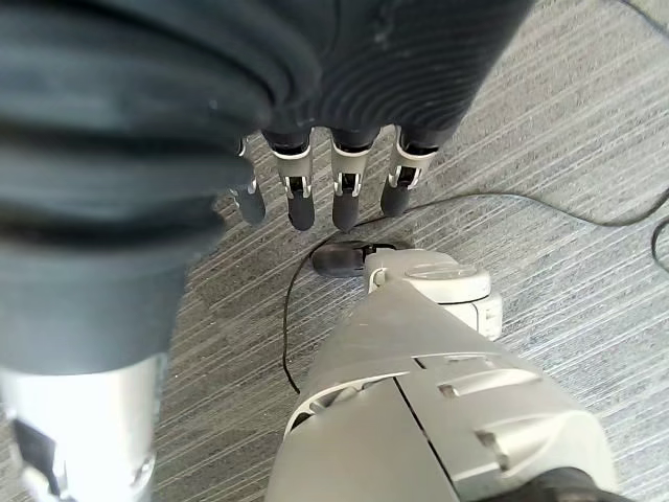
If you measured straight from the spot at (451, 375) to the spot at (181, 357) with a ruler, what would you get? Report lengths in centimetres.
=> roughly 67.8 centimetres
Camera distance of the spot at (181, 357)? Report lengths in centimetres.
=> roughly 68.2 centimetres
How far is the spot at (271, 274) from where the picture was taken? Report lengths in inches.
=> roughly 25.3 inches
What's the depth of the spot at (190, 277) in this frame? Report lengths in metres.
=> roughly 0.663 metres
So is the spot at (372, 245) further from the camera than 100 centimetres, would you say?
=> no
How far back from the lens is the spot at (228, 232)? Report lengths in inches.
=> roughly 25.3 inches
